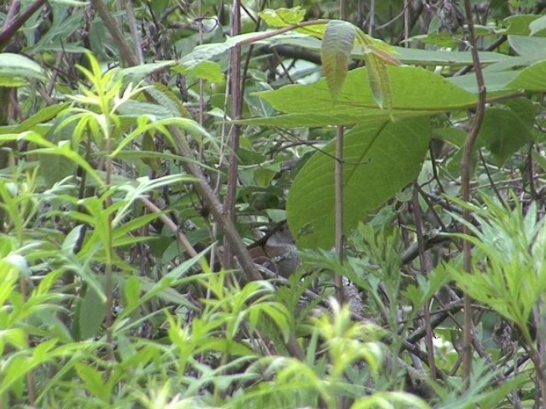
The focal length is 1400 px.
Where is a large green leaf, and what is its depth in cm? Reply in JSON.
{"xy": [363, 100], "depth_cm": 101.7}
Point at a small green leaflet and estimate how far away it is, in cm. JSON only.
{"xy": [337, 54], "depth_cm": 87.9}
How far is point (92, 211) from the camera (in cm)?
77.3
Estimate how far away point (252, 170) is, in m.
1.384
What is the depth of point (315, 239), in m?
1.166
